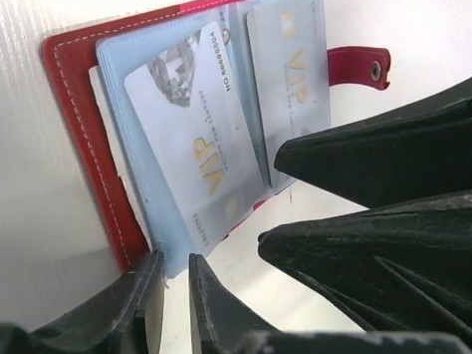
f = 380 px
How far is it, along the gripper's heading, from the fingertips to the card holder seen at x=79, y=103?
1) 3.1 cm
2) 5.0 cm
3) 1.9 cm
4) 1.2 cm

1

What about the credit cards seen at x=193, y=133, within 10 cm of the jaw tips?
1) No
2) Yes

2

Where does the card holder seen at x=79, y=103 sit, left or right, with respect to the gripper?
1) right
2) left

2

